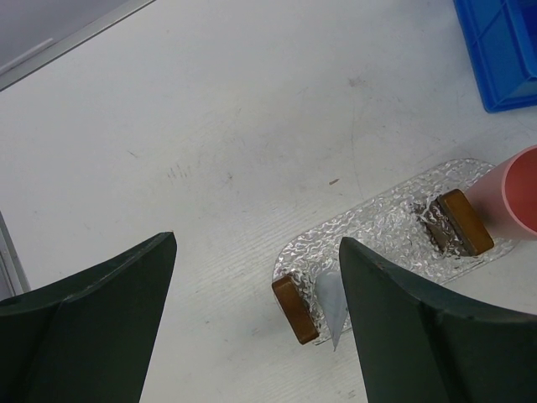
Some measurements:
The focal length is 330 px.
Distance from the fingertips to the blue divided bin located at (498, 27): 36.6 centimeters.
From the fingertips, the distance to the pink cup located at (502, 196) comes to 22.5 centimeters.
